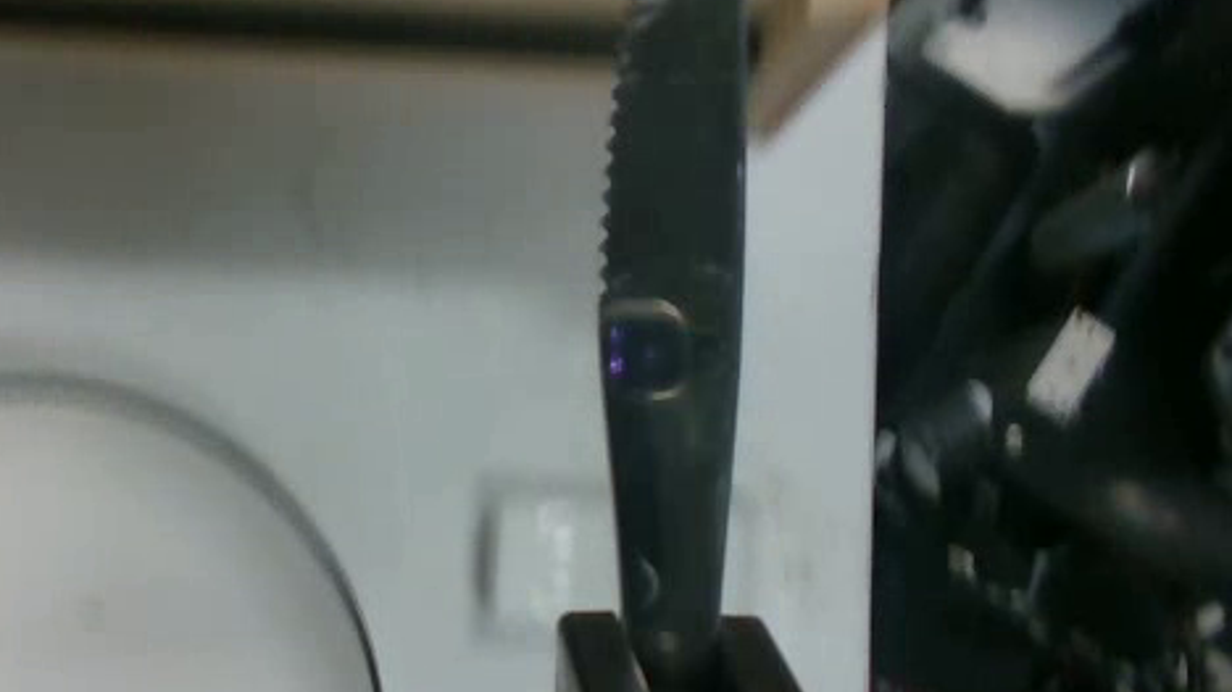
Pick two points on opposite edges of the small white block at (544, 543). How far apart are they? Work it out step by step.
True size ~ 4.6 cm
Opposite edges: (544, 474), (544, 638)
Size in the image = 638 - 474 = 164 px
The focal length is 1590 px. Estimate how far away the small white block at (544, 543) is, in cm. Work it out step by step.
Distance = focal length * true size / size in the image = 1590 * 4.6 / 164 = 44.6 cm
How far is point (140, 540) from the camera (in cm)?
41.8
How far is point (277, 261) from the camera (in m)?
0.432
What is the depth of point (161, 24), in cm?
43.1
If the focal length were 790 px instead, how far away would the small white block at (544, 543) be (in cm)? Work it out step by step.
Distance = focal length * true size / size in the image = 790 * 4.6 / 164 = 22.2 cm
